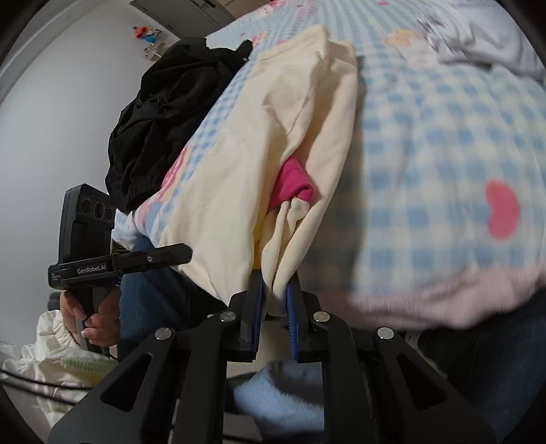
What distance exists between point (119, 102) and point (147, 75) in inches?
78.38

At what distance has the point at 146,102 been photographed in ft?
1.22

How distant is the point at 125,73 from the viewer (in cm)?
145.8

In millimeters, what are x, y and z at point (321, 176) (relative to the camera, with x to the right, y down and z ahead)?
(32, -31, 133)

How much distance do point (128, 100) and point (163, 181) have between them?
2196 mm

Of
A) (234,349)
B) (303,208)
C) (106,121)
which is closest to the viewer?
(234,349)

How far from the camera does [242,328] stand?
0.259 feet

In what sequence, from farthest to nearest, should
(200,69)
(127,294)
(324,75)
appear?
(200,69), (127,294), (324,75)

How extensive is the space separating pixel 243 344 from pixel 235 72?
1.778 ft

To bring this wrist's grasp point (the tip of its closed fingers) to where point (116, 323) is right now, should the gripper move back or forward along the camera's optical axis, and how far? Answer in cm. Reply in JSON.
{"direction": "forward", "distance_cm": 4.7}

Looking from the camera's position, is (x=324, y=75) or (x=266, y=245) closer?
(x=266, y=245)

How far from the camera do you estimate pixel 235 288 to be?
12.7cm

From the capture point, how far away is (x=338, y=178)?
13.1 cm

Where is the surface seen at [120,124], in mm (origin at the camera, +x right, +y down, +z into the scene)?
(-401, -263, 400)

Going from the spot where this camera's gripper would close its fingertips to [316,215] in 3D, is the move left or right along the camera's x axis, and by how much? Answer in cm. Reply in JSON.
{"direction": "right", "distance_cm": 2.5}

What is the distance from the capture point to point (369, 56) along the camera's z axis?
18.9 centimetres

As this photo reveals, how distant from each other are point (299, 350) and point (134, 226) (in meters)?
0.41

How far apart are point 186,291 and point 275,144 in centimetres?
28.8

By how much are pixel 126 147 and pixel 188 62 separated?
0.858 ft

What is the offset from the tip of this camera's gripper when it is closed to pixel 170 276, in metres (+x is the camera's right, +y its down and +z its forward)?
(-0.171, 0.052, 0.186)

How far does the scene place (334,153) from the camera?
0.445 ft

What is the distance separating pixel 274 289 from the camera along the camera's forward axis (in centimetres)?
11.4

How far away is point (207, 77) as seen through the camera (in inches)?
14.54

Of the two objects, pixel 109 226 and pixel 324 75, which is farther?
pixel 109 226

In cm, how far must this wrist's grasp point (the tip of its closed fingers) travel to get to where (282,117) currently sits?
12.7

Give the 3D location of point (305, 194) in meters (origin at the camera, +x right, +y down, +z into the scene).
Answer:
(0.020, -0.017, 0.123)
